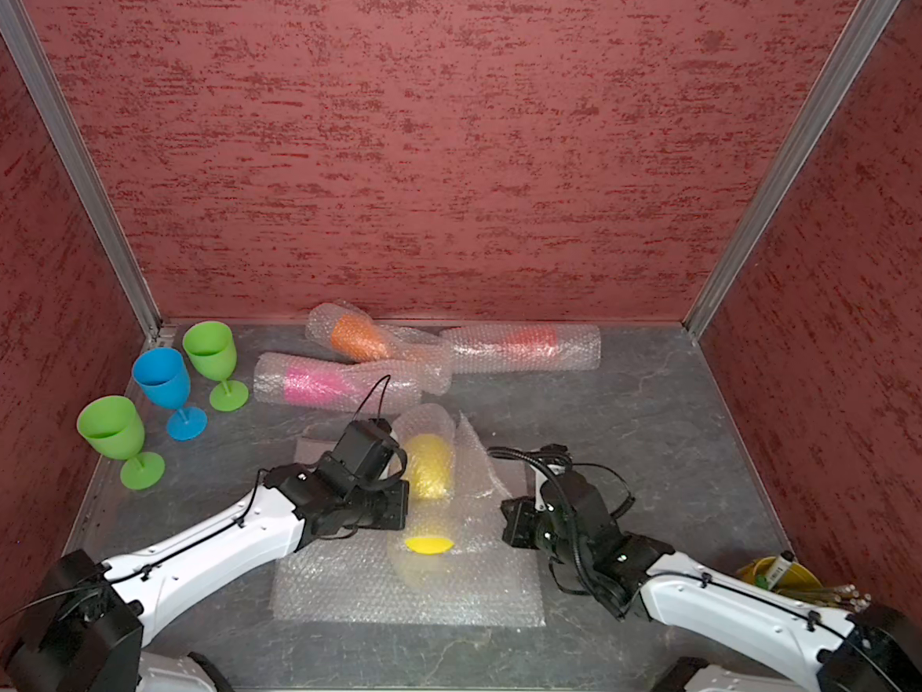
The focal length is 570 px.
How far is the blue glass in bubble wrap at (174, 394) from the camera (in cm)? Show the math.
Physical size ≈ 19.4 cm
Endpoints: (150, 347), (197, 440)
Size in pixels = √((197 - 150)² + (440 - 347)²) = 104 px
Depth = focal length × physical size / size in pixels = 570 × 19.4 / 104 = 106.3 cm
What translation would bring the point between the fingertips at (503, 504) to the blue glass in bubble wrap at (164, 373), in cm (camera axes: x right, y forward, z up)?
-56.3, 9.8, 20.3
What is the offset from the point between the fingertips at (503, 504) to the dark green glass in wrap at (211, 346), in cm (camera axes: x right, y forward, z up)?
-50.0, 15.2, 25.1
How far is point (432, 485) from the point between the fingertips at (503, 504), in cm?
12.0
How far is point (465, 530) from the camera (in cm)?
84.4
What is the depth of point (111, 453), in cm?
89.2
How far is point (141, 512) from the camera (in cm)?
96.9
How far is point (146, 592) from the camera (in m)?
0.45
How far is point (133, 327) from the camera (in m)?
1.21
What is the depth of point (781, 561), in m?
0.79
